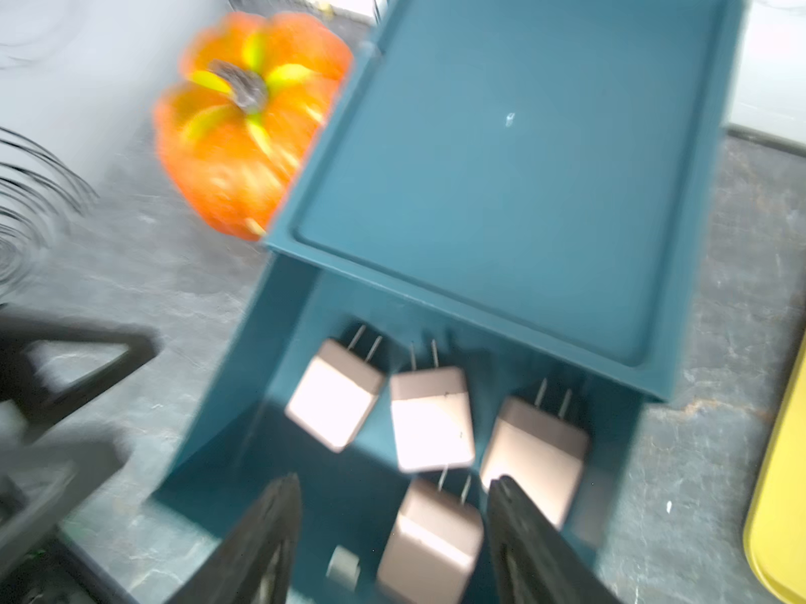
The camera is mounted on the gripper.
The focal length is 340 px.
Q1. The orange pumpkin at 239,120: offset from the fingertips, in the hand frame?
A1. Roughly 14.5 cm left, 8.8 cm up and 28.7 cm forward.

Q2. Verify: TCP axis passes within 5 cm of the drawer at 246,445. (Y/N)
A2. N

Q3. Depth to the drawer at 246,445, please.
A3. 20.9 cm from the camera.

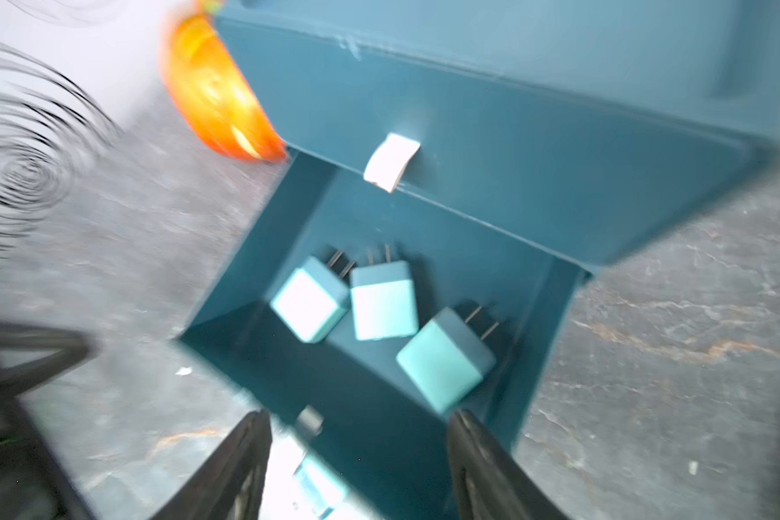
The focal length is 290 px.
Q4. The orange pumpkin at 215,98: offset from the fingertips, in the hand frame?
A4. Roughly 14.5 cm left, 9.0 cm up and 26.1 cm forward.

